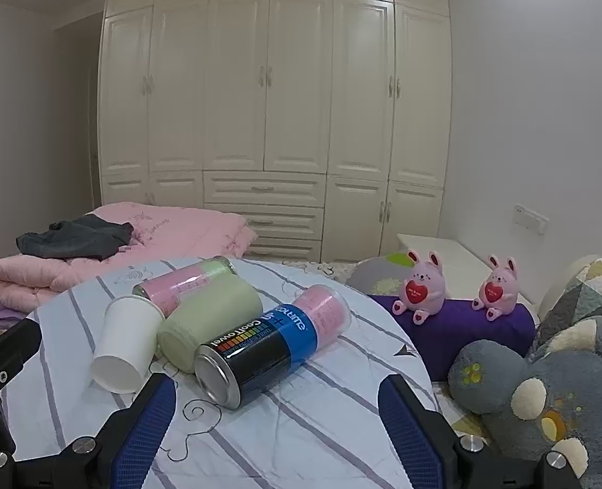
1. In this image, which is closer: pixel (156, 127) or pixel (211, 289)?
pixel (211, 289)
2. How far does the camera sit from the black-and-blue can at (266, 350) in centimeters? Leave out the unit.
27
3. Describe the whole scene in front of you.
I'm in a bedroom, facing a round table with a striped cloth that holds a white cup, a black-and-blue can and a few other cylindrical containers. Behind it are a bed with pink bedding and a large cream wardrobe with drawers. On the right are two pink rabbit figures with red hearts, a purple item beneath them and a big grey-blue plush toy.
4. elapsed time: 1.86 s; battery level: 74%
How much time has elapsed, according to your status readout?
1.86 s
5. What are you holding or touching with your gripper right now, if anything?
I'm not holding or touching anything.
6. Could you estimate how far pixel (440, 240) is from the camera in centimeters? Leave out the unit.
177
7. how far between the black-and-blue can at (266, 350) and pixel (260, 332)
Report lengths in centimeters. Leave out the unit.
2
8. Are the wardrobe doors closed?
Yes, they're closed.
